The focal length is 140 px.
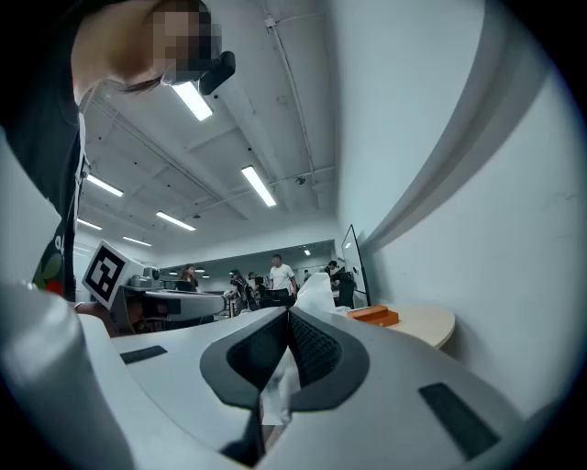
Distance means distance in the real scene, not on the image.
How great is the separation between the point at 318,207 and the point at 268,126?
268.1 centimetres

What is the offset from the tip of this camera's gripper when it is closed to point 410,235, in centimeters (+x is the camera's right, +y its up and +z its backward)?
(97.4, 6.3, -82.5)

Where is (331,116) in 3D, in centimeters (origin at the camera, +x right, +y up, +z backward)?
(56.9, 174.2, -158.8)

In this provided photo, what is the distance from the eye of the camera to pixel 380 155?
2.864 feet

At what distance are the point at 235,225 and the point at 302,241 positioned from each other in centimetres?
238.9

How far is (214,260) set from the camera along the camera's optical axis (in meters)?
4.38

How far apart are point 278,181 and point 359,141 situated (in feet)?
5.72

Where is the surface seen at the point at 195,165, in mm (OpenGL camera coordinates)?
(-1942, 1432, -2282)

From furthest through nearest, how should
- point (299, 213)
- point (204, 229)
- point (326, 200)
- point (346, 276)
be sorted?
point (204, 229), point (299, 213), point (326, 200), point (346, 276)

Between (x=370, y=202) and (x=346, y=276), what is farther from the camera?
(x=346, y=276)

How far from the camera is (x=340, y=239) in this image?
12.126 ft

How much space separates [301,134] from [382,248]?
2141mm

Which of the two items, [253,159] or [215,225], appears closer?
[253,159]

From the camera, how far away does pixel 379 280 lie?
174.5cm

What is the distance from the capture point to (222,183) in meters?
2.95

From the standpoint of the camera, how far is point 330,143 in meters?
2.03

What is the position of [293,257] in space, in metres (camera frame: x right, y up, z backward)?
(0.081, -0.963, -6.323)

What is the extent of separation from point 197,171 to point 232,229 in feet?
7.86

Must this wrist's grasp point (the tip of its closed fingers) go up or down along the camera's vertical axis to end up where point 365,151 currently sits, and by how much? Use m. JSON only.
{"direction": "up", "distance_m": 0.855}

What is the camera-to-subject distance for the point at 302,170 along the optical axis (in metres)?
2.80

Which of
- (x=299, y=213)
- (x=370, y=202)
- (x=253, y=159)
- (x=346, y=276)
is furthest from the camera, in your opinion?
(x=299, y=213)

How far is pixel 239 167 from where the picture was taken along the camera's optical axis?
2619 mm

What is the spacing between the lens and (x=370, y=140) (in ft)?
3.08

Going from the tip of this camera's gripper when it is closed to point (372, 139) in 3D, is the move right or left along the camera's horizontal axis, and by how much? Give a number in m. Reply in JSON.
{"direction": "right", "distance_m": 0.657}

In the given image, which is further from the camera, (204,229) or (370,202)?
(204,229)

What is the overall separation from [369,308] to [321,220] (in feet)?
10.84

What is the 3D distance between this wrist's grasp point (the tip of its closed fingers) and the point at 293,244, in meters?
3.86
